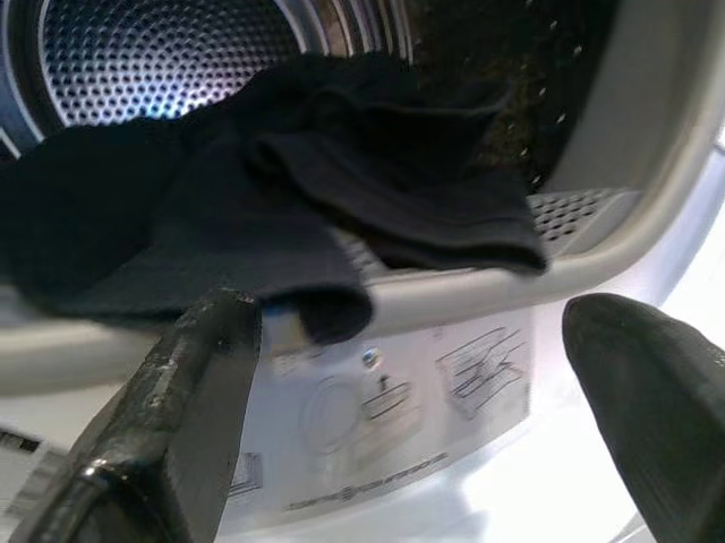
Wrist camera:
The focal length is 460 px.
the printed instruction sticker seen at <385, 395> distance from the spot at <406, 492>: 0.05 m
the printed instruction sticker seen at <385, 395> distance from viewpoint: 0.17 m
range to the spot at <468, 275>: 0.17 m
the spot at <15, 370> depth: 0.13 m
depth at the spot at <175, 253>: 0.14 m
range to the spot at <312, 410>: 0.16 m
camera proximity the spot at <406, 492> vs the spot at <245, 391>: the spot at <245, 391>
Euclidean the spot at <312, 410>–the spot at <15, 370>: 0.09 m
